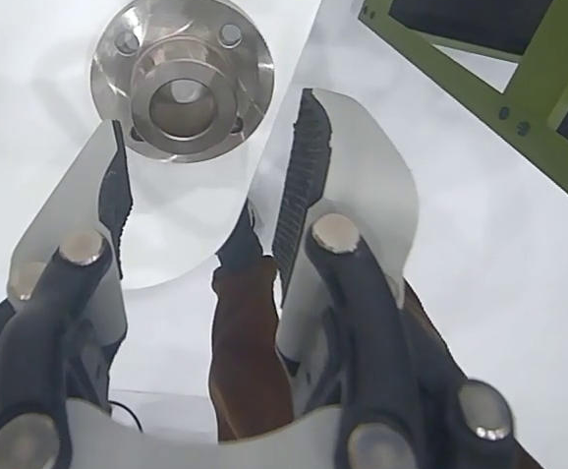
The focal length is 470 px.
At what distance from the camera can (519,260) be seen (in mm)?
1229

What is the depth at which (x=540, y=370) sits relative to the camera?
5.078 feet

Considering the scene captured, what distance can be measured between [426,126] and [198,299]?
0.644 meters

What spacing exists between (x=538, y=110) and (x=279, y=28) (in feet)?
1.003

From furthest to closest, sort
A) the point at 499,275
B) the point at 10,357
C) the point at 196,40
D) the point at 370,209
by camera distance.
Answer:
the point at 499,275
the point at 196,40
the point at 370,209
the point at 10,357

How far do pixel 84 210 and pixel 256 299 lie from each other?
2.358 ft

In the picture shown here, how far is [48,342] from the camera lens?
0.071 m

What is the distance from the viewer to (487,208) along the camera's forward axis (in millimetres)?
1106

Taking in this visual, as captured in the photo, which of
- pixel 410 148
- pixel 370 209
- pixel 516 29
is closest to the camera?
pixel 370 209

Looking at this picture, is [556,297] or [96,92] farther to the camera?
[556,297]

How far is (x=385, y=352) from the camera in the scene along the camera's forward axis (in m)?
0.077

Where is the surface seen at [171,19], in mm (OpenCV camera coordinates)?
(-32, -61, 125)

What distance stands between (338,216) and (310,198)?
0.013 meters

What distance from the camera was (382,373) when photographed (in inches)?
2.92

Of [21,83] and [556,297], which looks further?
[556,297]

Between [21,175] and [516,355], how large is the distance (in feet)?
5.094

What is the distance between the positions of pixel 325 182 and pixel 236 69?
57 mm

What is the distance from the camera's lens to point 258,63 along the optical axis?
13.7 cm

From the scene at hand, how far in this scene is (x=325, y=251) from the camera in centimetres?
8.8

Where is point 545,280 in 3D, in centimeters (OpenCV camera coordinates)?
(64.5, 11.3, 129.6)

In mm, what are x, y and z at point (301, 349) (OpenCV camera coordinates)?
(2, 21, 94)

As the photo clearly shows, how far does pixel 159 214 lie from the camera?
17.8cm

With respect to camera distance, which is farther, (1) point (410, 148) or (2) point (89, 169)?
(1) point (410, 148)
